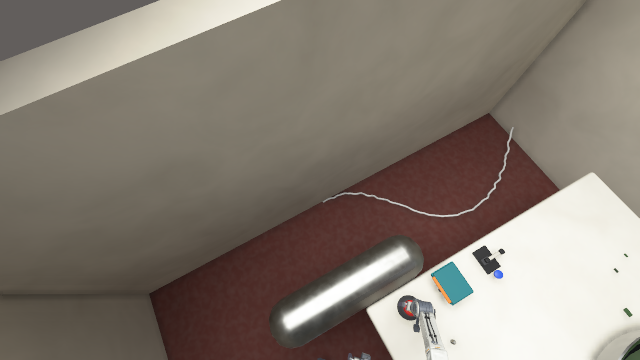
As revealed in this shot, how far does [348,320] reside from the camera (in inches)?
83.85

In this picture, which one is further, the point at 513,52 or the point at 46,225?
the point at 513,52

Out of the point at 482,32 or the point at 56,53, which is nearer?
the point at 56,53

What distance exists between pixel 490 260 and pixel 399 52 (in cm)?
115.4

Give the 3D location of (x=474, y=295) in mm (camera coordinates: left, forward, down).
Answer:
(-807, 1502, 603)

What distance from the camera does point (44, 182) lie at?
862mm

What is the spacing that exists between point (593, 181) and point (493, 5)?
1.24 meters

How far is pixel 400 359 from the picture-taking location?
141.1 cm

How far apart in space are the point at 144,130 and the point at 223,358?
187.3cm

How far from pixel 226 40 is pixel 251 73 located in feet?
0.48

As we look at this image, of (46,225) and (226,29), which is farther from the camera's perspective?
(46,225)

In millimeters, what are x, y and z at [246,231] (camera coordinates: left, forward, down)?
(550, 2154, 386)

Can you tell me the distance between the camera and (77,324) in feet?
5.01

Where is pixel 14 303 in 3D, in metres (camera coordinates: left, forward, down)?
(1.362, 1.282, 0.551)

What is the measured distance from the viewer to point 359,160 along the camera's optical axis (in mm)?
2067

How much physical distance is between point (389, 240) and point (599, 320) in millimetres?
1083

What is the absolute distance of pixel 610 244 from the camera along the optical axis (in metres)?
1.57

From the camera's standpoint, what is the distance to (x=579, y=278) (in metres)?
1.51

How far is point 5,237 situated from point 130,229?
1.315 ft

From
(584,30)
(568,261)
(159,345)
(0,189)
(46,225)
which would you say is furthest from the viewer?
(159,345)

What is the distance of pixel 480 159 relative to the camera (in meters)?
2.56

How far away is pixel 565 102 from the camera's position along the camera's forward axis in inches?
80.89

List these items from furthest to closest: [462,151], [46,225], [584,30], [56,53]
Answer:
[462,151], [584,30], [46,225], [56,53]
